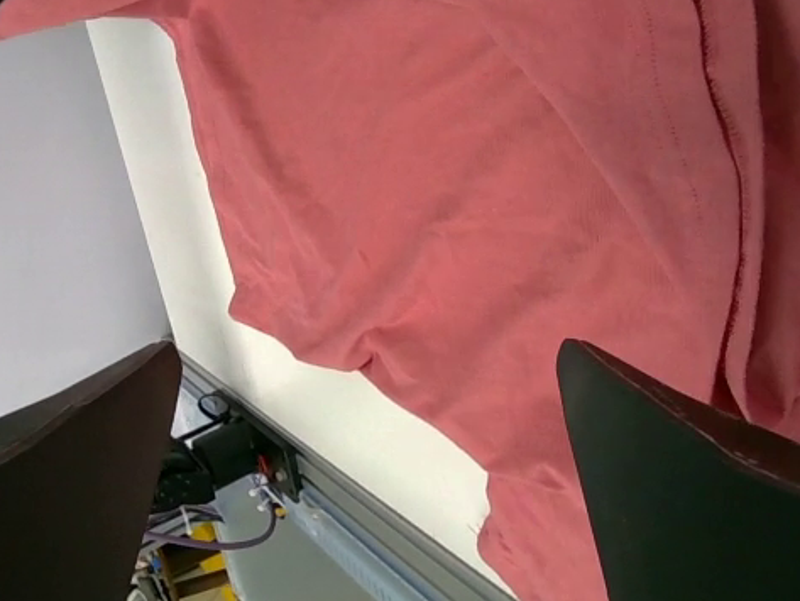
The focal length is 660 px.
how far do the fingers have to go forward to get to the shirt at (506, 117)
(Unit: centimeters) Just the number.
=> 16.1
How far should the hand move laterally to line up with the shirt at (506, 117)? (Unit: centimeters) Just the number. Positive means right.
=> +6.1
